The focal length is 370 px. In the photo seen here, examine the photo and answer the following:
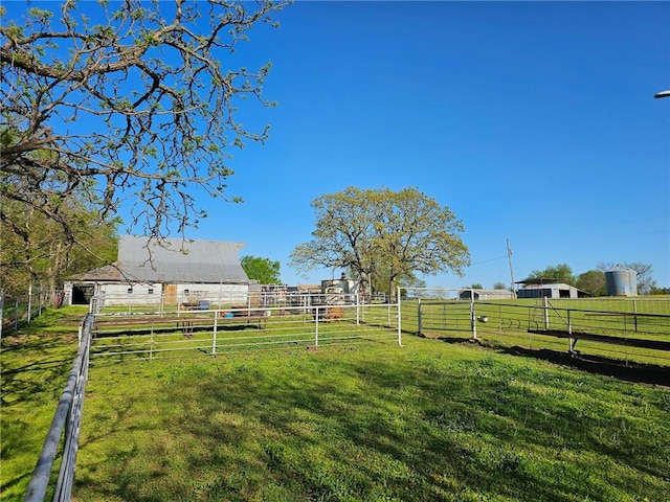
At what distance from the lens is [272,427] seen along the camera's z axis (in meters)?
4.98

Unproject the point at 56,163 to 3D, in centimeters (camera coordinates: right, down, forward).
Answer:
(-330, -103, 442)

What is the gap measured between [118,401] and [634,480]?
22.7ft

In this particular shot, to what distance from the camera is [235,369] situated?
841 centimetres

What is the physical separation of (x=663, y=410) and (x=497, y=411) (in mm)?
2589

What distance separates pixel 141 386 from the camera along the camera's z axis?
6.98 metres

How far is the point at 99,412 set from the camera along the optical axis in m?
5.55

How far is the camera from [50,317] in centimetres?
2100

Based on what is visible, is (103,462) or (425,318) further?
(425,318)

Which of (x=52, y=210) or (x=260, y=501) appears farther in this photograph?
(x=52, y=210)

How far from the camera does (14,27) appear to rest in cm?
390

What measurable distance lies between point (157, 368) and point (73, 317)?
1707cm

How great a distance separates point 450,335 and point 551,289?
38908mm

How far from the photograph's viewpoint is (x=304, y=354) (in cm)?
1042

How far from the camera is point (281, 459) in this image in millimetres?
4051

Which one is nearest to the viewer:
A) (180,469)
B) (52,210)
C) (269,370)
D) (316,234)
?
(180,469)

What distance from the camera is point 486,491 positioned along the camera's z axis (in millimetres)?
3439

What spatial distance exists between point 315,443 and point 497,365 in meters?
6.07

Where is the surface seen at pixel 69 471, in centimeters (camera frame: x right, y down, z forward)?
(-163, 135, 229)

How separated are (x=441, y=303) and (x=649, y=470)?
34.1ft

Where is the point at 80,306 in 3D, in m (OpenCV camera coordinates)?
(-21.27, 4.67, 31.17)

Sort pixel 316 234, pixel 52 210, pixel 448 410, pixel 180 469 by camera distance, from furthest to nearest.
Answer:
pixel 316 234
pixel 448 410
pixel 52 210
pixel 180 469

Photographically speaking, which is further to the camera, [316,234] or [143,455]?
[316,234]
